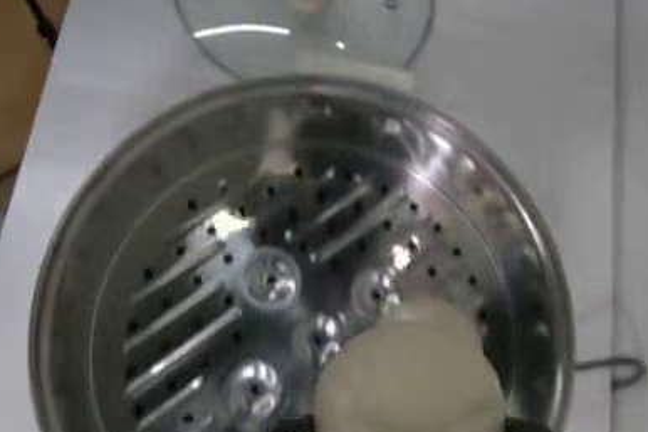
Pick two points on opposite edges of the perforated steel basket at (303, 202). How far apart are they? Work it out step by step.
Physical size ~ 29.3 cm
Edge pixels: (39, 418), (526, 194)
Size in pixels = sqrt((526 - 39)**2 + (418 - 194)**2) = 536 px
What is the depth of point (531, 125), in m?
0.61
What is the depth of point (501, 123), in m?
0.60
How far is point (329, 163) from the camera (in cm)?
39.9
